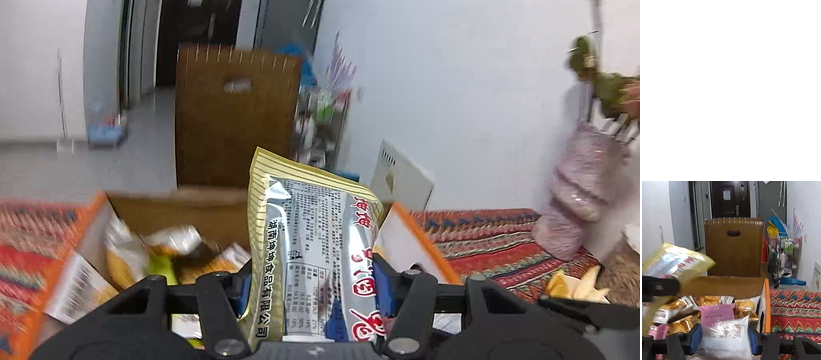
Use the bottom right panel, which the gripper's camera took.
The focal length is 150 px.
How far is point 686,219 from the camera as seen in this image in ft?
9.494

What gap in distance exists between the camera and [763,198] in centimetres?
239.6

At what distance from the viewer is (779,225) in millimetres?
2101

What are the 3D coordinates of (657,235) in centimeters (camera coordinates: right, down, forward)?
(-134.9, -69.3, 247.2)

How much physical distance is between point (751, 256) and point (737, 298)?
62.8 cm

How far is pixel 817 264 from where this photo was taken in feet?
3.483

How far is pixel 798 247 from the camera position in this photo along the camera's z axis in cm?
158.0

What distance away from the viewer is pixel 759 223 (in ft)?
2.925

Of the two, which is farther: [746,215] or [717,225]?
[746,215]

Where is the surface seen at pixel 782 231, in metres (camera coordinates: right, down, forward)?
(0.744, -0.589, 2.060)

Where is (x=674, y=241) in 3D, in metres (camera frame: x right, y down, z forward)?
(-1.011, -0.539, 2.486)

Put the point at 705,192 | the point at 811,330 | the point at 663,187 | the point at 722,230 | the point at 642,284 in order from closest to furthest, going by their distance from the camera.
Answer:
1. the point at 642,284
2. the point at 811,330
3. the point at 722,230
4. the point at 663,187
5. the point at 705,192

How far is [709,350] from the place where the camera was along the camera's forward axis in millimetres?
106

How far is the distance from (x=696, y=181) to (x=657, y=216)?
171.7cm

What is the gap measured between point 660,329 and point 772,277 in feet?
6.313

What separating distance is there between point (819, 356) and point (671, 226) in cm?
269.5

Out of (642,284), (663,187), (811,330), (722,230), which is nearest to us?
(642,284)

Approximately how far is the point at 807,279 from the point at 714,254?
95.5 cm

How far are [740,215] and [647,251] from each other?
9.193 ft

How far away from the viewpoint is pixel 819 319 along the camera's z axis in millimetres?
270

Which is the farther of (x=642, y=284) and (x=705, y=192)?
(x=705, y=192)

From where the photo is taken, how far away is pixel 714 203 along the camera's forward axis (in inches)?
164.24
